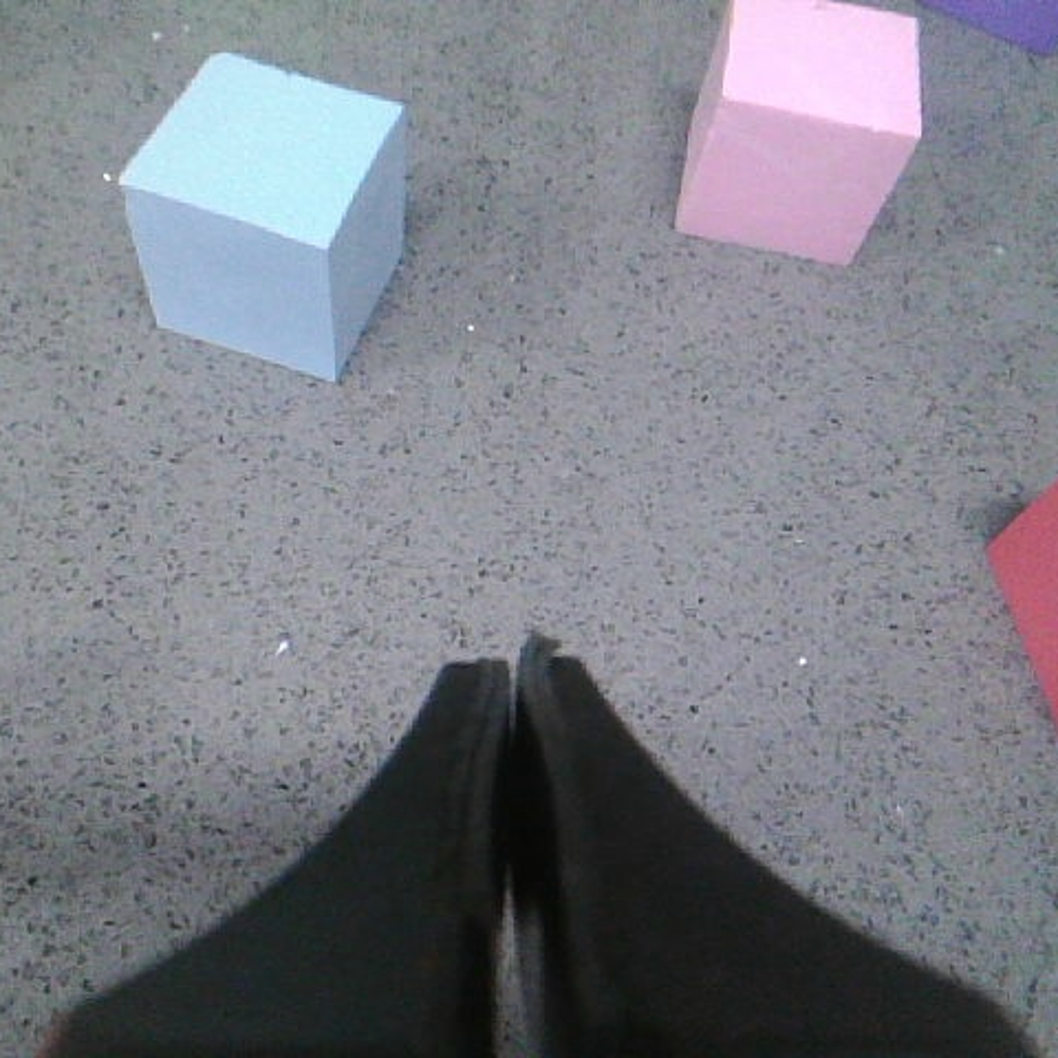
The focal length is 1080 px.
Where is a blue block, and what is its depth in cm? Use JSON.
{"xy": [267, 186], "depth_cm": 29.2}
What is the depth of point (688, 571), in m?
0.312
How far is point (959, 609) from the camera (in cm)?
31.4
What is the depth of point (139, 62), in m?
0.397
